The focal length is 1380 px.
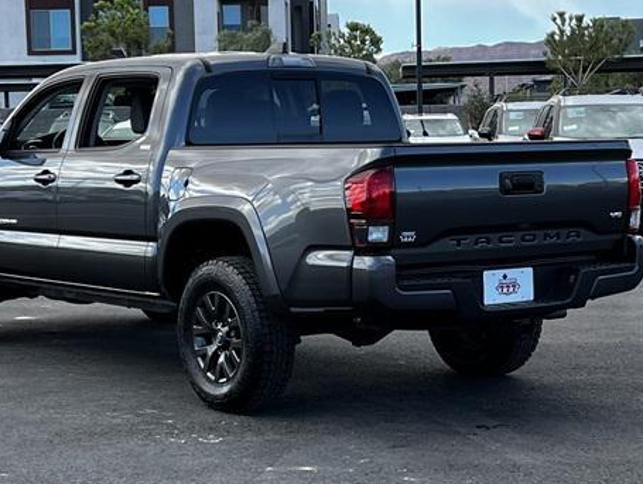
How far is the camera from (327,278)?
6666mm

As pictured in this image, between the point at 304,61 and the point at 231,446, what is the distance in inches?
112

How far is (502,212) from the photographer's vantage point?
6.89 metres

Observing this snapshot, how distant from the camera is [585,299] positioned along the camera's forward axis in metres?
7.22

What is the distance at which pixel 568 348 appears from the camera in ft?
30.8

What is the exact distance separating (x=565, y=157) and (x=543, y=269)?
59 centimetres

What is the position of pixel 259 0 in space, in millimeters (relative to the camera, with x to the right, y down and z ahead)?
(-2515, -9745, 55724)

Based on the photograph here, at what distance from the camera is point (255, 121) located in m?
8.21

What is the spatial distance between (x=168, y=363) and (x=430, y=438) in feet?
8.74

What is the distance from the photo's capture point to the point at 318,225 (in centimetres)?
670

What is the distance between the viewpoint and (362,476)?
240 inches

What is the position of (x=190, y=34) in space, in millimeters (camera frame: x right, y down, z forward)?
(-5351, -8429, 56048)

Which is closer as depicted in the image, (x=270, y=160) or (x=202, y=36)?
(x=270, y=160)

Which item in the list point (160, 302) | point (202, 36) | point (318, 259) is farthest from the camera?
point (202, 36)

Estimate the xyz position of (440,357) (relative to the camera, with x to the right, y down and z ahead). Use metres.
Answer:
(0.78, 0.75, 9.06)

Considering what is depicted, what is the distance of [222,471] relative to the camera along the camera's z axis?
20.2ft

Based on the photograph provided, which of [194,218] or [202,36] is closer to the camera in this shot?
[194,218]

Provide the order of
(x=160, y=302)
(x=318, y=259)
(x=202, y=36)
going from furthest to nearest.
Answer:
(x=202, y=36) → (x=160, y=302) → (x=318, y=259)

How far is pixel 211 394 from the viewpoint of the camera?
7316 millimetres

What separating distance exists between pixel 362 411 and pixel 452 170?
4.99ft

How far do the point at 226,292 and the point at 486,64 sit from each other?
4155cm

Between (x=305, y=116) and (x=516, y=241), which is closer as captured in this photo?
(x=516, y=241)

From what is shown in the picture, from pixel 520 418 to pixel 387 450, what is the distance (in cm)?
102
